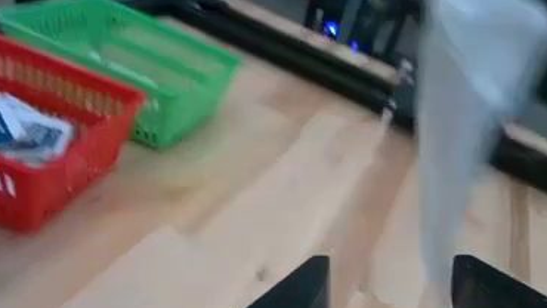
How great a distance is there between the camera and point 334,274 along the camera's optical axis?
32.2cm

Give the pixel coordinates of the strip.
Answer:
[466,89]

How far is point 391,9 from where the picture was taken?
265.2 cm

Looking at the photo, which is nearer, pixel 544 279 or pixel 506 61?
pixel 506 61

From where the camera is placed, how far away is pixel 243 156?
16.53 inches

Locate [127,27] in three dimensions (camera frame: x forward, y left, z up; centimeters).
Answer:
(48.0, 13.1, 11.5)

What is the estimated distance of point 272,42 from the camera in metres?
0.639

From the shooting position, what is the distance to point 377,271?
33.4 cm

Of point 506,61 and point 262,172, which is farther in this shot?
point 262,172

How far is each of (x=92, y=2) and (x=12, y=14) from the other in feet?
0.279

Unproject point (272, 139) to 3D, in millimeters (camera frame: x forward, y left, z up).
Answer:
(457, -1, 13)

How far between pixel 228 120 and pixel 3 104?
0.177m

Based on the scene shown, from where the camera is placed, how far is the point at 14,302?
0.833ft

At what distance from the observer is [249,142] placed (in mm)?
441

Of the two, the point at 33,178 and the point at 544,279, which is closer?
the point at 33,178

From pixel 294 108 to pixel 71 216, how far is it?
0.273 meters

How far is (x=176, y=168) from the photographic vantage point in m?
0.382

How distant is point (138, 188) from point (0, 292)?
4.41 inches
